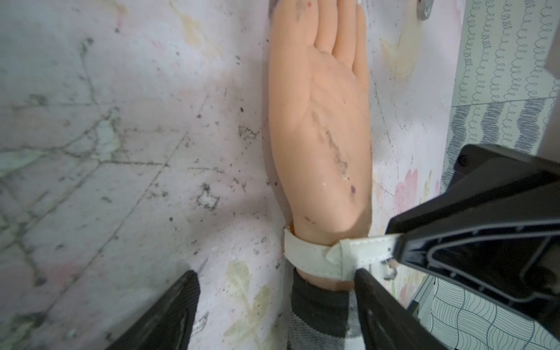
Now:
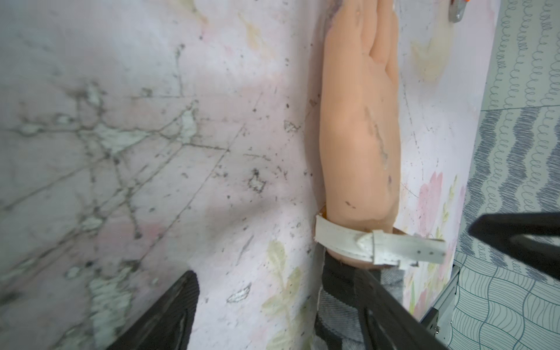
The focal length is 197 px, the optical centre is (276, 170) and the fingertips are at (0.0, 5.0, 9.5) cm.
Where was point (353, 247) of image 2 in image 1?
[320, 263]
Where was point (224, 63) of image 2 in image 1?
[153, 61]
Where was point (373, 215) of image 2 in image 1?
[338, 229]
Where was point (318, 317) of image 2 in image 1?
[288, 340]
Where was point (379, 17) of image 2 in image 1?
[340, 13]
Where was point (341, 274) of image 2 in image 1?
[308, 295]
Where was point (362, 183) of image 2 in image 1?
[320, 196]
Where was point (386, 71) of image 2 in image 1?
[353, 70]
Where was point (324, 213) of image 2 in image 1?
[292, 227]
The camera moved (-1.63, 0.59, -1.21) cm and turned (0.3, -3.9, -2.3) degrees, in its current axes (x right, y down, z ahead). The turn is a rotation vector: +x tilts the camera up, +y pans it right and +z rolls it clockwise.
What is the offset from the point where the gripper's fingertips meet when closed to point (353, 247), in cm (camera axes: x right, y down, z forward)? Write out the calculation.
In image 1: (320, 263)
Lens distortion: small
Corrected for the turn = (320, 263) rotated by (-0.3, 3.9, 2.3) degrees = (331, 268)
Parallax in x = 331 - 353 = -22 px
Pixels from centre = 331 - 276 = 55 px
Depth = (focal length · move right - pixels from centre · move ahead) / parallax = (197 · (-1.63) - 55 · (-1.21)) / (-22) = (-321.11 - (-66.55)) / (-22) = -254.56 / (-22) = 11.6 cm
Right of the camera ≈ 4.5 cm
Down from the camera ≈ 4.2 cm
Offset = (right, down, depth) - fingertips = (4.5, 4.2, 11.6) - (0.0, 5.0, 9.5) = (4.5, -0.8, 2.1) cm
Between the fingers? no
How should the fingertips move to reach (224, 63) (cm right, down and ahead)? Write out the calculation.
In image 1: (153, 61)
Lens distortion: small
Corrected for the turn = (153, 61) rotated by (-0.3, 3.9, 2.3) degrees = (175, 62)
Parallax in x = 175 - 224 = -49 px
Pixels from centre = 175 - 276 = -101 px
Depth = (focal length · move right - pixels from centre · move ahead) / parallax = (197 · (-1.63) - (-101) · (-1.21)) / (-49) = (-321.11 - 122.21) / (-49) = -443.32 / (-49) = 9.0 cm
Right of the camera ≈ -2.4 cm
Down from the camera ≈ -4.6 cm
Offset = (right, down, depth) - fingertips = (-2.4, -4.6, 9.0) - (0.0, 5.0, 9.5) = (-2.4, -9.6, -0.5) cm
Between the fingers? no
